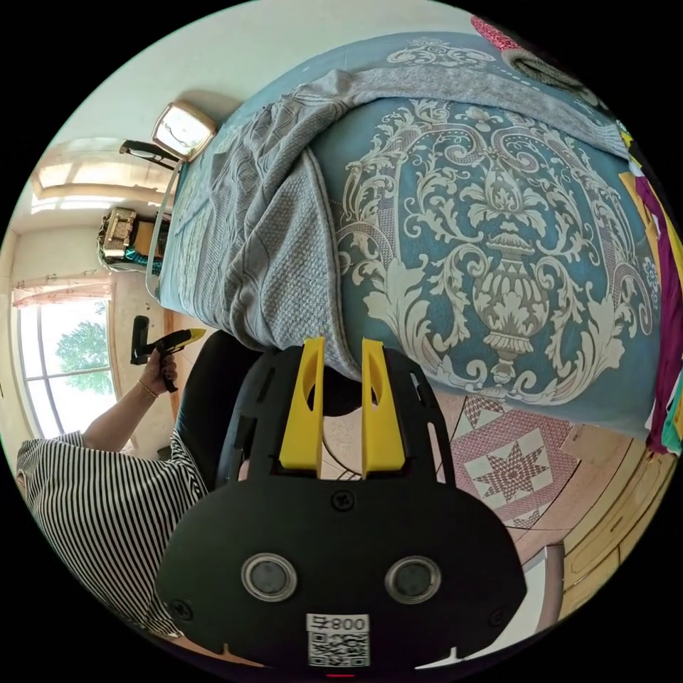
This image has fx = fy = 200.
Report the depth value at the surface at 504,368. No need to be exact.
Around 13 cm.
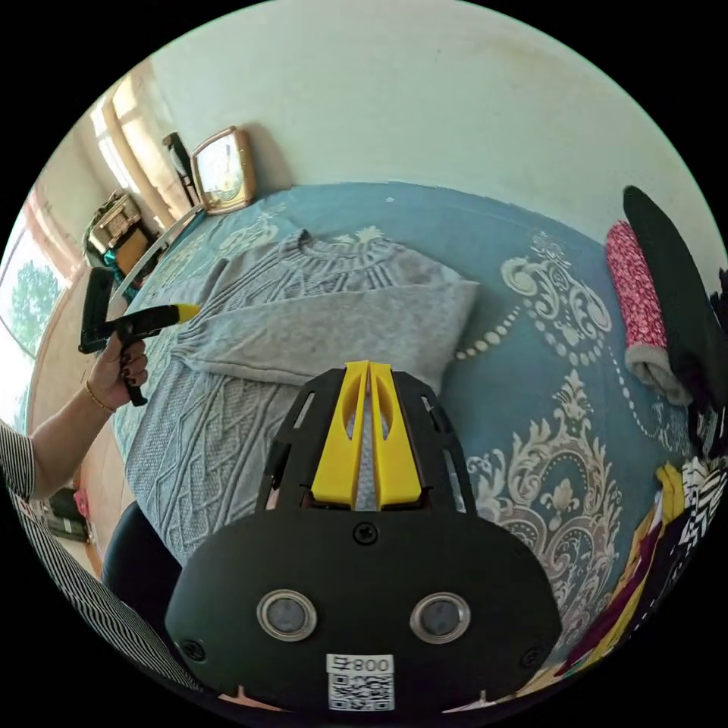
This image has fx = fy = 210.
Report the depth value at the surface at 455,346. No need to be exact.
Around 22 cm.
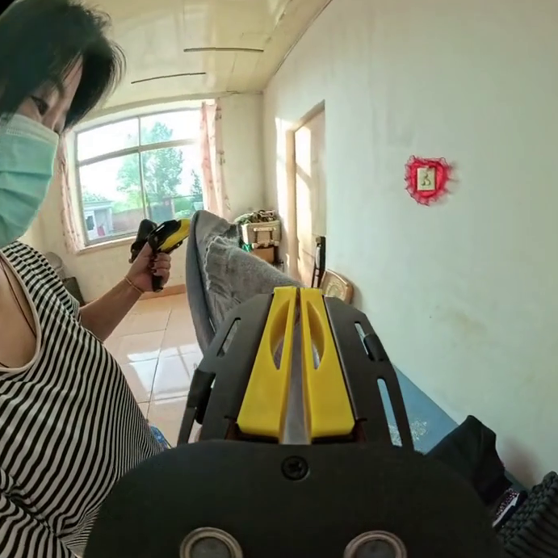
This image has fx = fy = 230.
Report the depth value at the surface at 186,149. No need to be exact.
Around 309 cm.
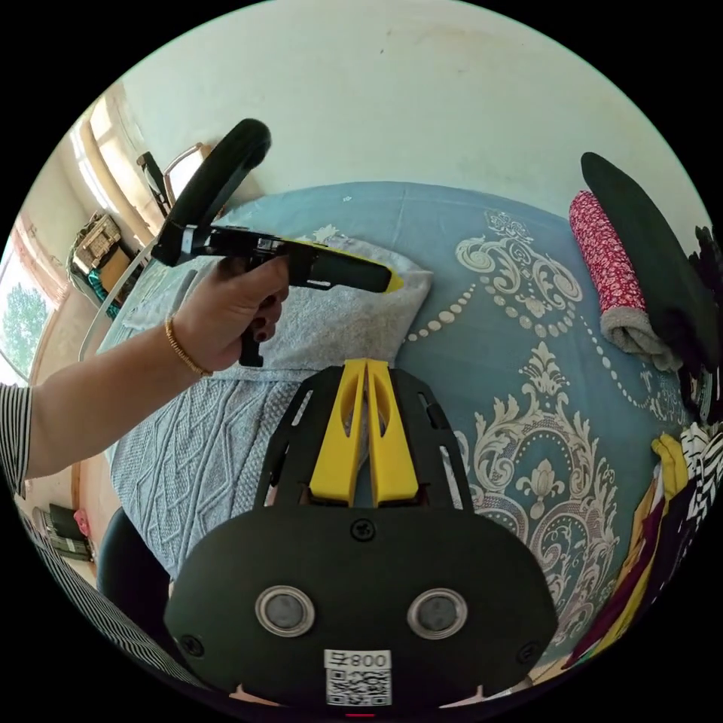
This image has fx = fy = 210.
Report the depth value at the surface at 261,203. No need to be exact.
Around 52 cm.
